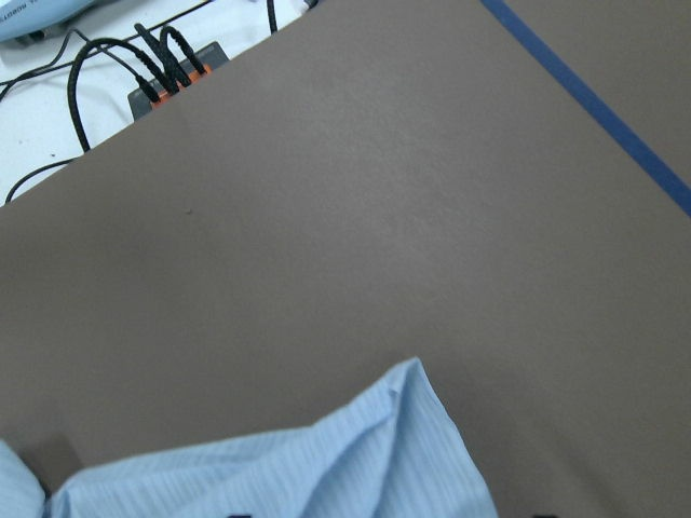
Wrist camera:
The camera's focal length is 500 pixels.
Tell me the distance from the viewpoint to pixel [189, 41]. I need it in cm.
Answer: Roughly 47 cm.
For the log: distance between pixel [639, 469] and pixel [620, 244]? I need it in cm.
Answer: Looks like 10 cm.
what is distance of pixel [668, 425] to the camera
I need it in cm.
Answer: Approximately 21 cm.
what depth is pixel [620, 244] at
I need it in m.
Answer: I'd say 0.24 m.
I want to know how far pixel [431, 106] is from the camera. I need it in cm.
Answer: Pixel [431, 106] sits about 28 cm away.
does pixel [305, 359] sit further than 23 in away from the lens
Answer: no
